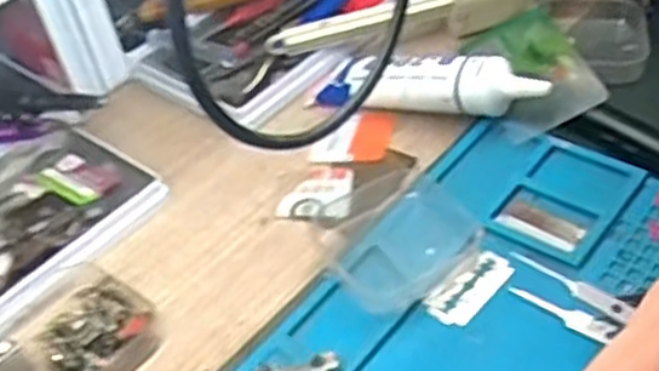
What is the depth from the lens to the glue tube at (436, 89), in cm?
46.7
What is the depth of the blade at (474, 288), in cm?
38.2
